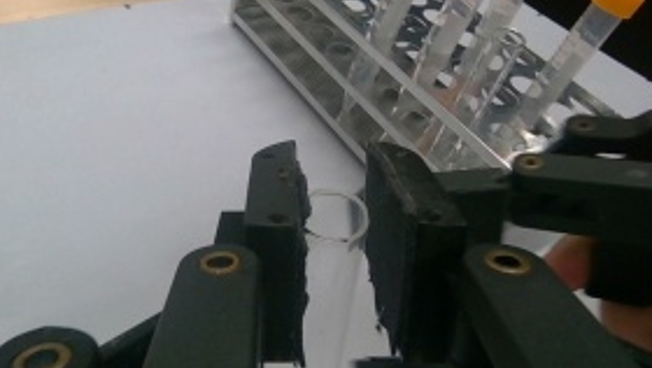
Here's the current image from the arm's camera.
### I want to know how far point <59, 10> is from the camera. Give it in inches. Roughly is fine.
Approximately 15in.

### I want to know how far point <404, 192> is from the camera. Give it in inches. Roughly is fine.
Approximately 4in.

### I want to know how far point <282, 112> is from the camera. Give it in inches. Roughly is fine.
Approximately 13in.

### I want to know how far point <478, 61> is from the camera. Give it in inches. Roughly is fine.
Approximately 11in.

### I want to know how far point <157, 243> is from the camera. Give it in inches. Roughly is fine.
Approximately 9in.

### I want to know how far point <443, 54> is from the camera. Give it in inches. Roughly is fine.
Approximately 11in.

